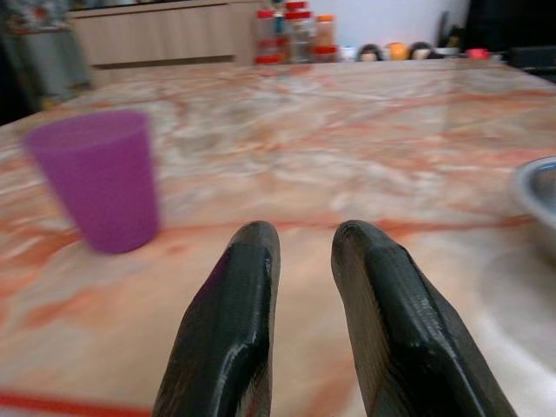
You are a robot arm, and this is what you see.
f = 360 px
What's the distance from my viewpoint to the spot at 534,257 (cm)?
Roughly 21.6 centimetres
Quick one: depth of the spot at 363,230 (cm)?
Roughly 8.8 centimetres
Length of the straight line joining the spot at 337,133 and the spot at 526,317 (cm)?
Roughly 30.0 centimetres
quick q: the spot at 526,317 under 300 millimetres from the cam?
Yes
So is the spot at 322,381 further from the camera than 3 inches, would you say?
Yes
